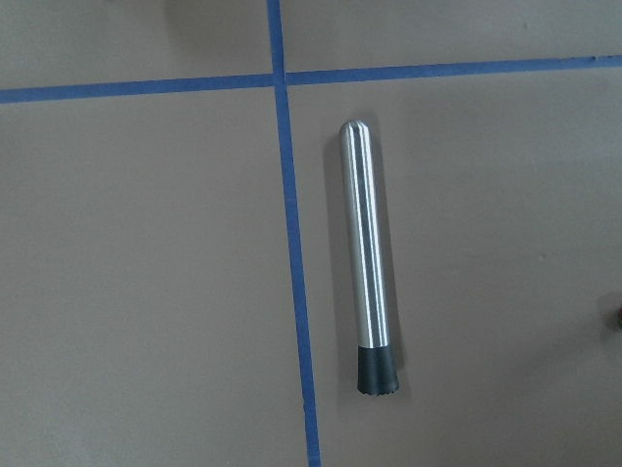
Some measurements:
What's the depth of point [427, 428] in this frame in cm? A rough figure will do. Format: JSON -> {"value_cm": 37}
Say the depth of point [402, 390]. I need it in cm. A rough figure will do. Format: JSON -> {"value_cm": 37}
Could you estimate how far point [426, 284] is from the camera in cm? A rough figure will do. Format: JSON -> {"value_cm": 37}
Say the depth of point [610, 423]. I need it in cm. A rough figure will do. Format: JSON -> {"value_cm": 39}
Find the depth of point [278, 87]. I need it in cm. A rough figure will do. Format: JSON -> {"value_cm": 35}
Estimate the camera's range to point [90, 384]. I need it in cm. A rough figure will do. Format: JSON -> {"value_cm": 34}
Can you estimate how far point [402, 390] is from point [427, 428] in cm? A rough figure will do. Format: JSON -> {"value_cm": 4}
